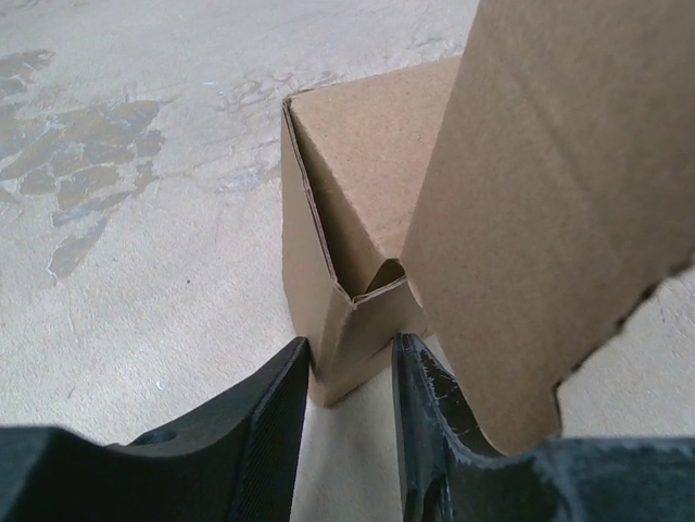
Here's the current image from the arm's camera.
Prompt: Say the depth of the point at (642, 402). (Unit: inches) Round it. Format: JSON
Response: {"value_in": 7}

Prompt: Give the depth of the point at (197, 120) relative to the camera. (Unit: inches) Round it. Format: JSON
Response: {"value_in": 10}

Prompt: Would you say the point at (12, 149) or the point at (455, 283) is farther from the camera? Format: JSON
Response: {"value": "point at (12, 149)"}

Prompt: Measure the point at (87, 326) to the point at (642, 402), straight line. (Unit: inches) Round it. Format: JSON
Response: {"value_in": 8}

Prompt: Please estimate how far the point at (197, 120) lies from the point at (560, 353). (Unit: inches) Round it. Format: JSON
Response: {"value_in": 9}

